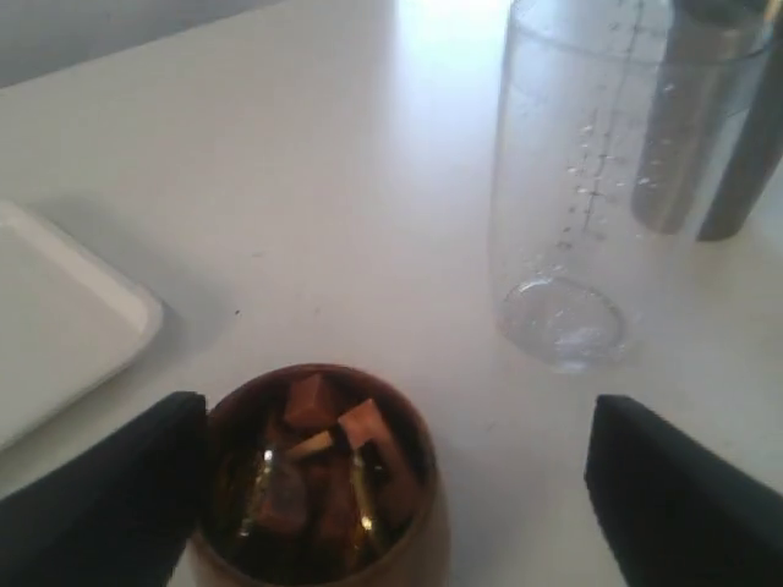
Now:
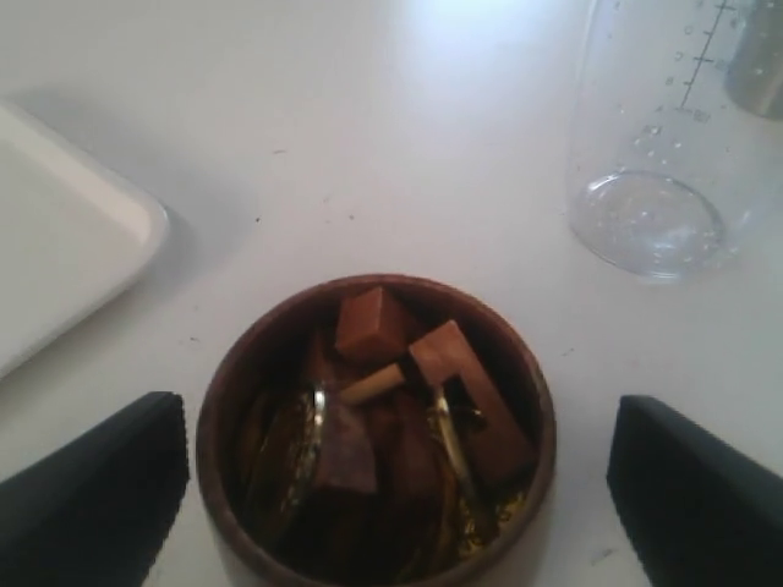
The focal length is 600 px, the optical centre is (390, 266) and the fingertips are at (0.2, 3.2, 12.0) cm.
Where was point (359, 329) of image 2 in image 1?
[301, 405]
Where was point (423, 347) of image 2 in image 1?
[348, 419]
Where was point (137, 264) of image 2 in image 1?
[133, 349]
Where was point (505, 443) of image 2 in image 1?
[405, 490]
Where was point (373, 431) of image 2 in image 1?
[309, 480]
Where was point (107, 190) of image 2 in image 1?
[112, 286]
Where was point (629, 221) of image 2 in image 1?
[543, 321]
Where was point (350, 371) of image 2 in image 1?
[294, 436]
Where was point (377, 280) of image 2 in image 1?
[316, 368]
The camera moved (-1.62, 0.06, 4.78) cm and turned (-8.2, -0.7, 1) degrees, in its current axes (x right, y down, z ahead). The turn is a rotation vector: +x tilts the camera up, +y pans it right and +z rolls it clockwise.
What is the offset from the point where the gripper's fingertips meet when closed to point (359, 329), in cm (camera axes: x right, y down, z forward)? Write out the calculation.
Same point in image 1: (301, 405)
Lens distortion: small
Corrected for the turn = (301, 405) rotated by (8.2, 0.7, -1) degrees = (312, 318)
Shift in x = 312 - 359 = -47 px
Pixels from centre = 312 - 390 = -78 px
Depth = (focal length · move right - pixels from centre · move ahead) / shift = (600 · (-1.62) - (-78) · 4.78) / (-47) = (-972 - (-372.84)) / (-47) = -599.16 / (-47) = 12.7 cm
Right of the camera = (x - centre x) · depth / focal length = (359 - 390) · 12.7 / 600 = -0.7 cm
Down from the camera = (y - centre y) · depth / focal length = (329 - 266) · 12.7 / 600 = 1.3 cm
From the fingertips = (right, down, depth) - fingertips = (-0.7, 1.3, 12.7) - (0.2, 3.2, 12.0) = (-0.9, -1.9, 0.7) cm
Between the fingers? maybe
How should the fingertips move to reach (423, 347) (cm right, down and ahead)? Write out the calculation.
Same point in image 1: (348, 419)
Lens distortion: small
Corrected for the turn = (348, 419) rotated by (8.2, 0.7, -1) degrees = (358, 331)
Shift in x = 358 - 423 = -65 px
Pixels from centre = 358 - 390 = -32 px
Depth = (focal length · move right - pixels from centre · move ahead) / shift = (600 · (-1.62) - (-32) · 4.78) / (-65) = (-972 - (-152.96)) / (-65) = -819.04 / (-65) = 12.6 cm
Right of the camera = (x - centre x) · depth / focal length = (423 - 390) · 12.6 / 600 = 0.7 cm
Down from the camera = (y - centre y) · depth / focal length = (347 - 266) · 12.6 / 600 = 1.7 cm
From the fingertips = (right, down, depth) - fingertips = (0.7, 1.7, 12.6) - (0.2, 3.2, 12.0) = (0.5, -1.5, 0.6) cm
Between the fingers? maybe
